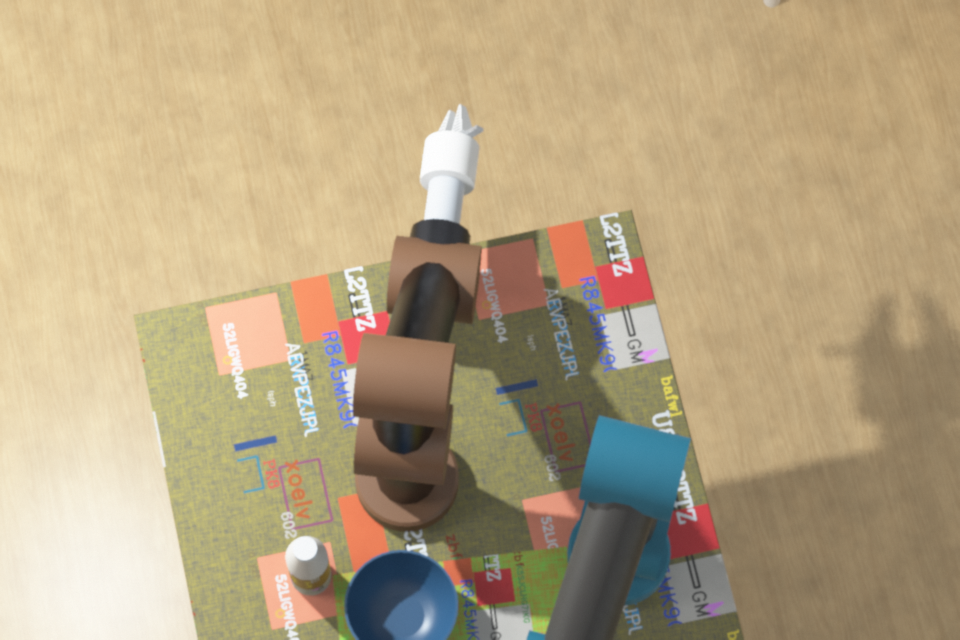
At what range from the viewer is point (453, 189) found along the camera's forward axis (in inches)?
149.38

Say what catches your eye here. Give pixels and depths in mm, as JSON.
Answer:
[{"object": "bowl", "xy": [401, 598], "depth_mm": 3736}]

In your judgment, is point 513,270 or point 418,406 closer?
point 418,406

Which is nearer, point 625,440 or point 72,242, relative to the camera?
point 625,440

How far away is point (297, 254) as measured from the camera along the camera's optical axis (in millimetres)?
4707

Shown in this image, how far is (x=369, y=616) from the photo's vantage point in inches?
146.58

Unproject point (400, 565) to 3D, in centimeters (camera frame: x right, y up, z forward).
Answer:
(-10.3, -31.8, 372.4)

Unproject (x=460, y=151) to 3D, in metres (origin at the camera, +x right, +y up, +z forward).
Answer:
(-0.026, 0.223, 3.806)

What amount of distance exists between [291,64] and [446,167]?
1086 mm

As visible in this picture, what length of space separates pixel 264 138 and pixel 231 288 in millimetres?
269

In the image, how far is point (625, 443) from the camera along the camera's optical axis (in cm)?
331.8

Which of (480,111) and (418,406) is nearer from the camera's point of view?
(418,406)

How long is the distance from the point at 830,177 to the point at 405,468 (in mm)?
1427

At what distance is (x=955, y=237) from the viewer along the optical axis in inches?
185.77

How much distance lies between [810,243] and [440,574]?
1.257 metres

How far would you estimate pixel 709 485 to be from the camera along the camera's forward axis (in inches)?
180.28

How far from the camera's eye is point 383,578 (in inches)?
146.85

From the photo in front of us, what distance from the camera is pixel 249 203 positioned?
4.736 metres
